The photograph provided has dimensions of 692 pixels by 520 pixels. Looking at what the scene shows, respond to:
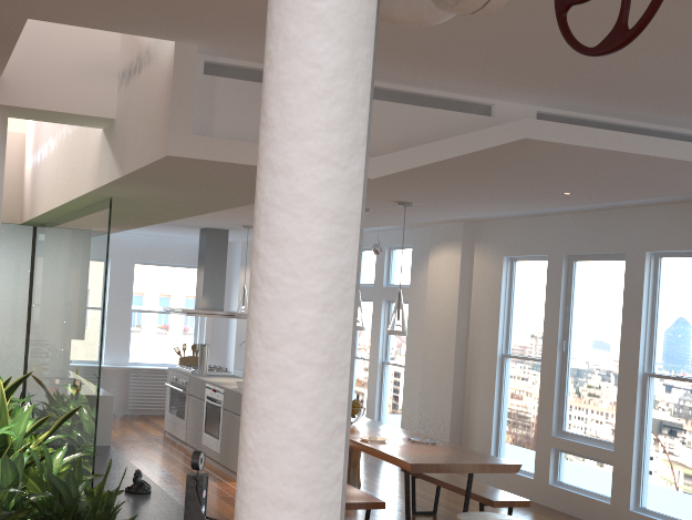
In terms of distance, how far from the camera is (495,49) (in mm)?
3678

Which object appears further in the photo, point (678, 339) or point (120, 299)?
point (120, 299)

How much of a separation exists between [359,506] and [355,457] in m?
2.65

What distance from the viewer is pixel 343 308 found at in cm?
88

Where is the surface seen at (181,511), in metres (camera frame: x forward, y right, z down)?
(6.07, -1.04, 1.58)

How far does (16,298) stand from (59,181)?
104 inches

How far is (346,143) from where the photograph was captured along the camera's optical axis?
0.88 metres

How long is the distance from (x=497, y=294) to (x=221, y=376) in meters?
3.24

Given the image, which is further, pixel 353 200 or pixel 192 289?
pixel 192 289

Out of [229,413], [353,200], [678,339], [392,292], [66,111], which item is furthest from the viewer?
[392,292]

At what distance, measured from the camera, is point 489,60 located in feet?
12.6

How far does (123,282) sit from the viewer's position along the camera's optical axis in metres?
13.6

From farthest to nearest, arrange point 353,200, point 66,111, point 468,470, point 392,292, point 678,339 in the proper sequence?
point 392,292 → point 678,339 → point 468,470 → point 66,111 → point 353,200

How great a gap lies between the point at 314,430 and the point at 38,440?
16.9 feet

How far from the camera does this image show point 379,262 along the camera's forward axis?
41.7ft

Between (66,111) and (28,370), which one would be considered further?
(28,370)

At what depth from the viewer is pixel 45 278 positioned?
788cm

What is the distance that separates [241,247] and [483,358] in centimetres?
462

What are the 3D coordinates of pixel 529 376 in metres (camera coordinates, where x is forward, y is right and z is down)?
(9.71, 1.79, 1.14)

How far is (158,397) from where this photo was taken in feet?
45.1

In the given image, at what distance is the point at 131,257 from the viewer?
44.7ft

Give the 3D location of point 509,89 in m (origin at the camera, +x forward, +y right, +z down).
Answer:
(4.31, 0.70, -0.73)

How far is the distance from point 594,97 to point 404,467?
3.21 meters
